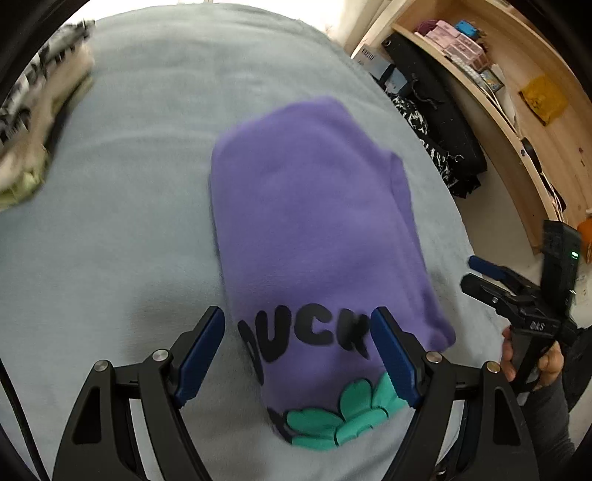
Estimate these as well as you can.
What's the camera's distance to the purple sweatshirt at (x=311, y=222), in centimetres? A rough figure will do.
15 centimetres
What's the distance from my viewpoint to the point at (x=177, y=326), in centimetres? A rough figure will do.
14 centimetres
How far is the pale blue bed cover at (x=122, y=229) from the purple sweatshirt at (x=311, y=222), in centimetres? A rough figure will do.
15 centimetres
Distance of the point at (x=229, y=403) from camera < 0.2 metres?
yes
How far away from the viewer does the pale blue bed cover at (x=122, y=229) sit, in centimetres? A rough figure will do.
15 centimetres
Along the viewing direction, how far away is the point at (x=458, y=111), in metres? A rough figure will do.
0.60 metres
